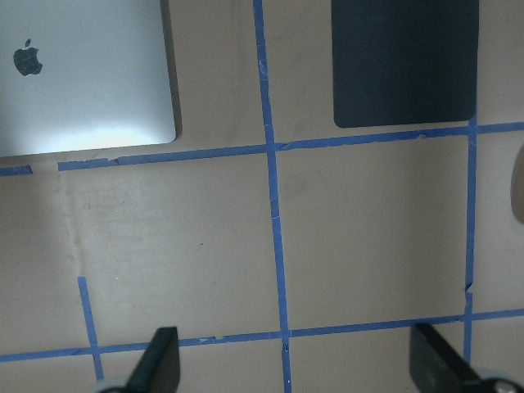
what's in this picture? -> A tan surface marked into a grid with blue tape, with a silver Apple laptop at the top left, a flat black item at the top right and dark gripper fingers at the bottom.
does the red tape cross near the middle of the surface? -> It does, but the tape is blue.
What's the tool-frame vertical offset between the gripper's line and the notebook at column 82, row 74 (millimetres)? -> Up: 163 mm.
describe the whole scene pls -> The camera looks down at a tan surface divided into sections by blue tape, and the middle sections are empty. A closed silver Apple laptop is partly in view at the top left, and a flat black item with rounded corners is at the top right. Two dark gripper fingers show at the bottom, and part of a brownish curved object is at the right edge.
